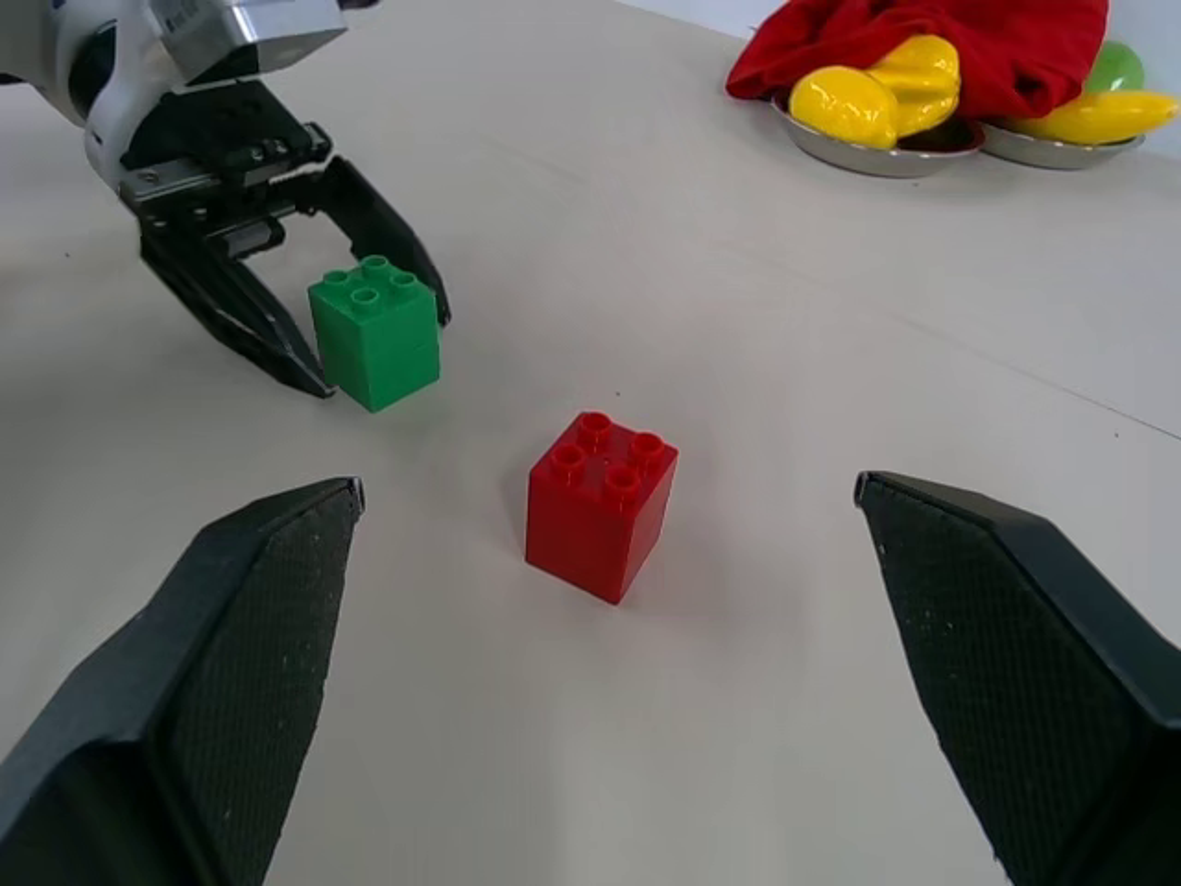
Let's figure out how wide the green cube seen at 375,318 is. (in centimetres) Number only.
4.2
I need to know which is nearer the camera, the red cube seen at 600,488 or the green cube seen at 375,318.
red cube
